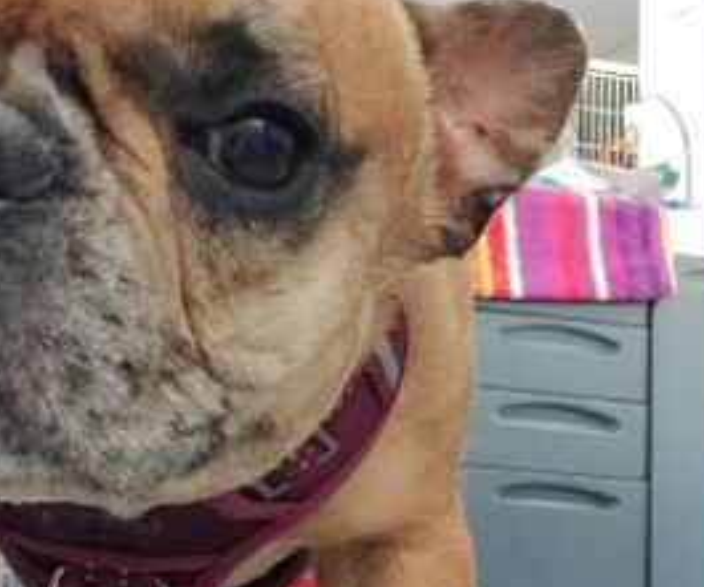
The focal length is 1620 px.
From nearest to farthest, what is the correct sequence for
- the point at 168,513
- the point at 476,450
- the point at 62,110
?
the point at 62,110, the point at 168,513, the point at 476,450

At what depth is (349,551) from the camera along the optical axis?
2.95 feet

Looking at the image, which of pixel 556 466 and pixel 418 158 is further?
pixel 556 466

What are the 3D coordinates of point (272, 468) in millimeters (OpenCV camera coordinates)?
(-40, 89, 817)

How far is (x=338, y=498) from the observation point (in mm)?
858

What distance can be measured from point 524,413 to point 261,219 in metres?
2.60

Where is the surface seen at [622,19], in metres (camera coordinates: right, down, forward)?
(1.11, -1.13, 6.98)

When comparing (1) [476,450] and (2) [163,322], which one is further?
(1) [476,450]

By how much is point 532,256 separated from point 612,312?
0.23 meters

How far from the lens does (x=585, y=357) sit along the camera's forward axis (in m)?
3.32

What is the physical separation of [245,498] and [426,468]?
0.11 meters

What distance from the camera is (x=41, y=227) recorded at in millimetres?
626

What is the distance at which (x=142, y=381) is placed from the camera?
2.19 feet

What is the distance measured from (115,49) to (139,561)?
12.3 inches

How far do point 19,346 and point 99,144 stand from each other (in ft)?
0.34

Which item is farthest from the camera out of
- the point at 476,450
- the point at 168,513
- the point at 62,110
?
the point at 476,450

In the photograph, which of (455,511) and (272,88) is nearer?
(272,88)

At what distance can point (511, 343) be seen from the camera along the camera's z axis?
129 inches

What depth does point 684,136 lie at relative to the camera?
387cm

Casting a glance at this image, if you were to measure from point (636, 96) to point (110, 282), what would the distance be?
3.94 m

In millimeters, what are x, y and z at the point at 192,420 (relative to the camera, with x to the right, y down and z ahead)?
(-70, 56, 707)

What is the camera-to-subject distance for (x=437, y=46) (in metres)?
0.95

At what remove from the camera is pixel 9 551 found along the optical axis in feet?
2.99
